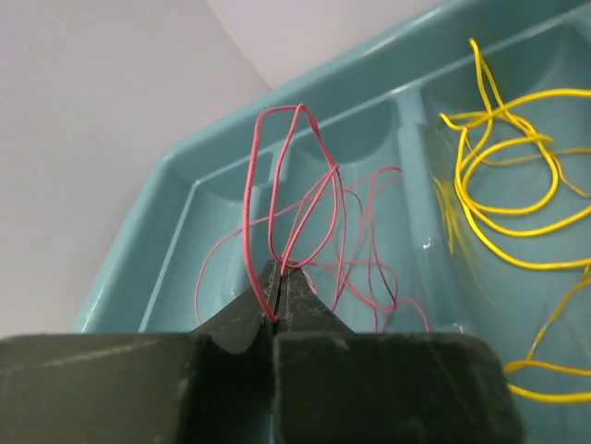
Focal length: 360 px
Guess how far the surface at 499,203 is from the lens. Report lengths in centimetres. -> around 23.5 cm
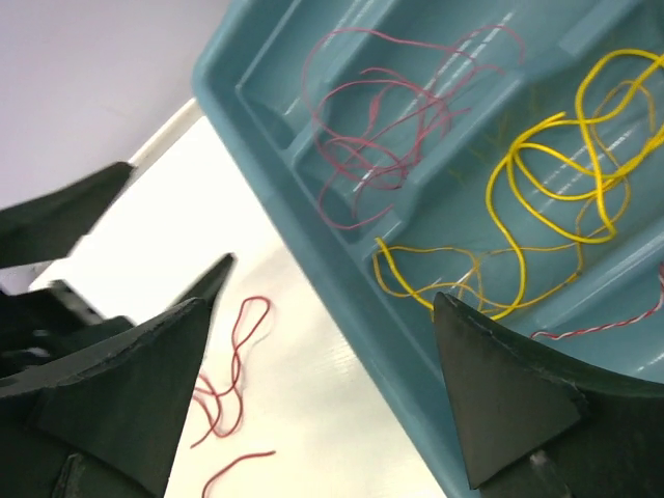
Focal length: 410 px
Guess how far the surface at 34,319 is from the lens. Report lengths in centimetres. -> around 19.8 cm
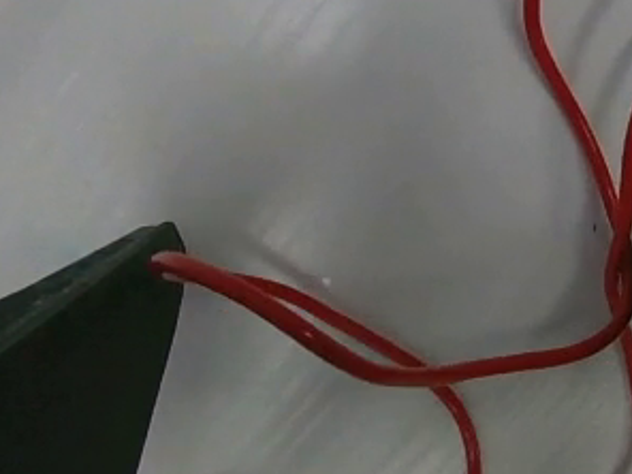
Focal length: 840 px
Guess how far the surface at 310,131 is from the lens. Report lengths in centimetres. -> around 15.3 cm
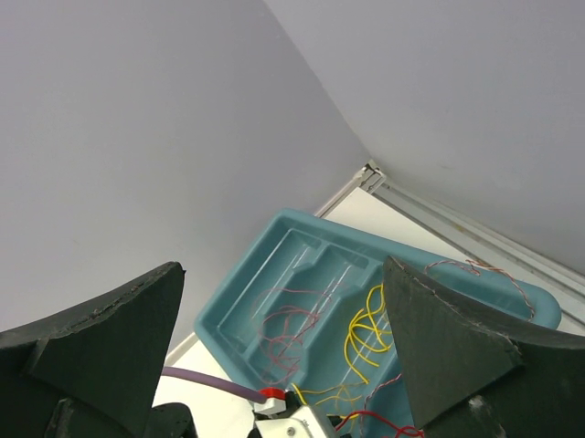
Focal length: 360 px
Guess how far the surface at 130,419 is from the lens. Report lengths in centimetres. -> around 10.1 cm
